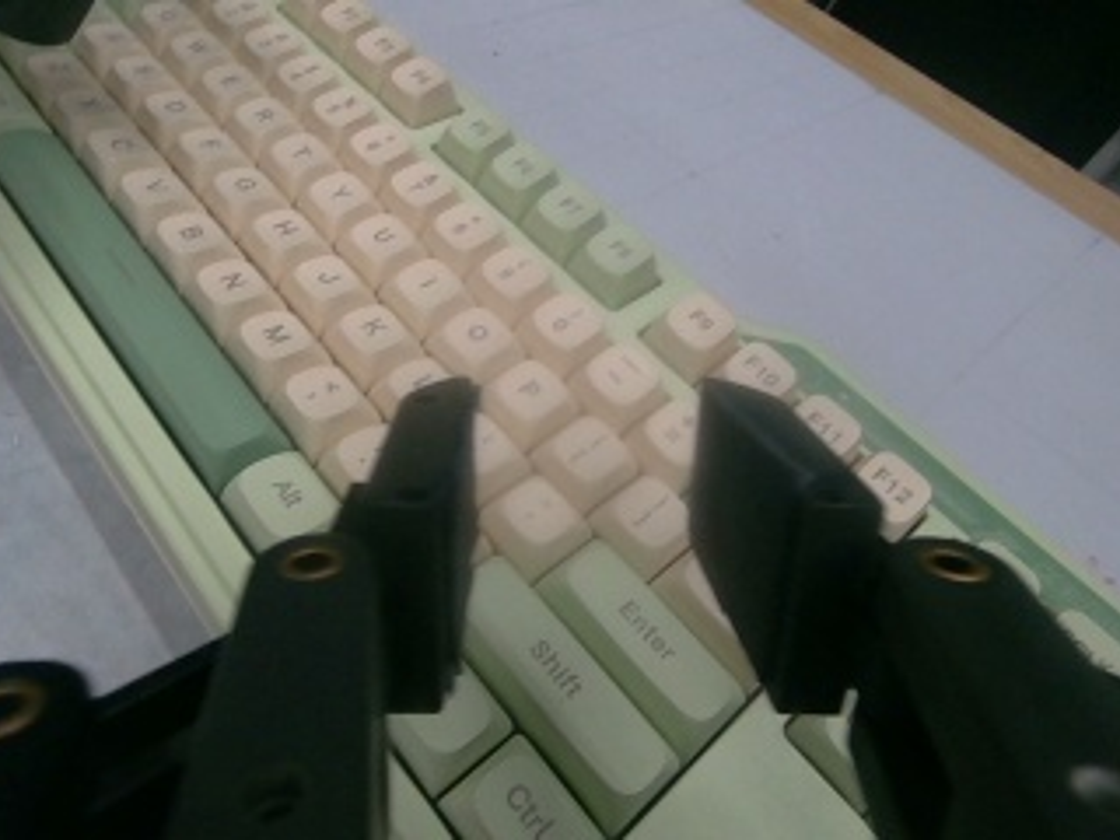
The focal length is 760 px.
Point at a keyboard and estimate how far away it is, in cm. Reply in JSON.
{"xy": [281, 236], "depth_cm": 18.3}
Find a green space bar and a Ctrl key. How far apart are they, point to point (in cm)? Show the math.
Green space bar: pixel (222, 428), depth: about 15.0 cm
Ctrl key: pixel (512, 799), depth: about 12.0 cm
Offset across the image: about 8.2 cm
Depth offset = 15.0 - 12.0 = 3.0 cm
Straight-line distance = sqrt(offset across the image^2 + depth offset^2) = sqrt(8.2^2 + 3.0^2) = 8.7 cm
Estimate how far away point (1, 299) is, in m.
0.181
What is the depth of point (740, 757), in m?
0.136
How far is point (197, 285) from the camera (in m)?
0.170
